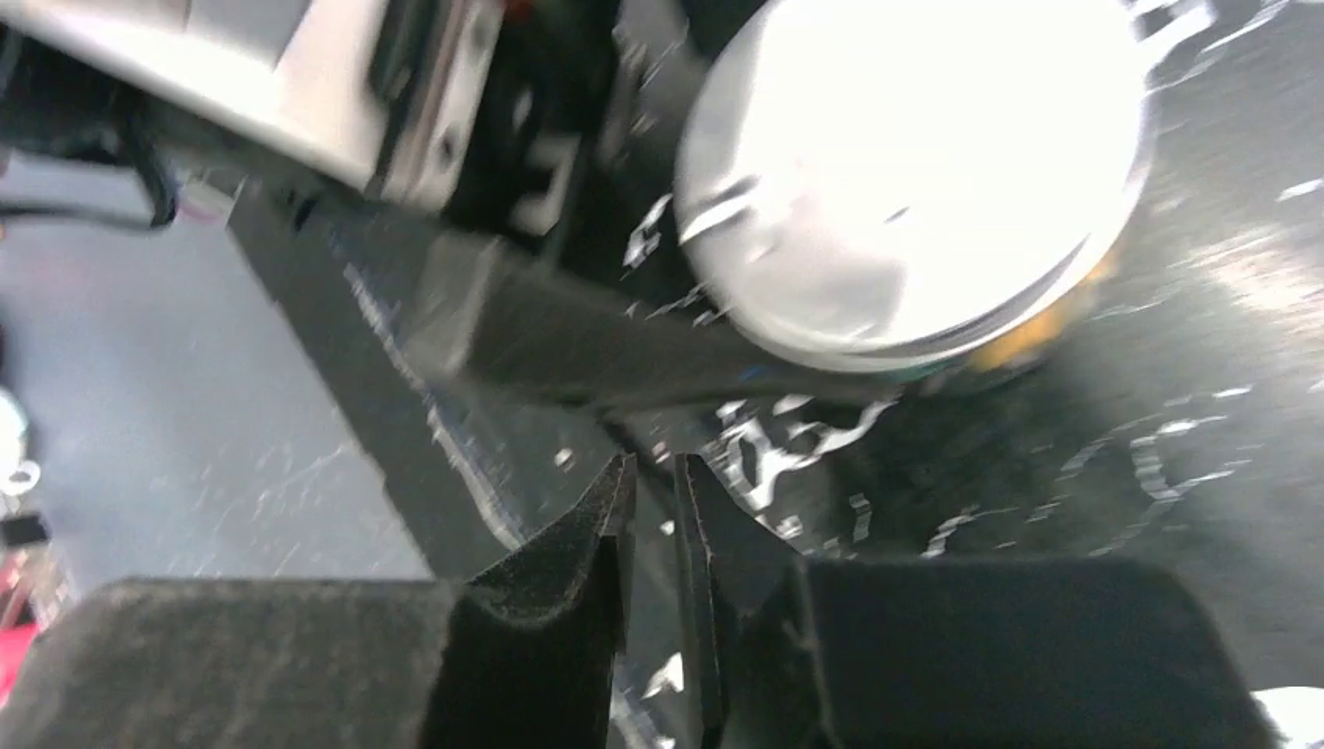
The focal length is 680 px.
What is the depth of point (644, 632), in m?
0.251
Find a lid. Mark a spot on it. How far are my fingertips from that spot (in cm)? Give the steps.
Where the fingertips would meet: at (654, 468), depth ≈ 14.9 cm
Lid: at (912, 141), depth ≈ 12.0 cm
Ahead = object depth - fingertip depth = 12.0 - 14.9 = -2.9 cm
Right of the fingertips ≈ 4.6 cm
Down from the fingertips ≈ -6.2 cm
Straight-line distance = sqrt(ahead^2 + right^2 + down^2) = sqrt((-2.9)^2 + 4.6^2 + (-6.2)^2) = 8.2 cm
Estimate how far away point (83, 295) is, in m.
0.489
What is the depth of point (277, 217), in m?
0.353
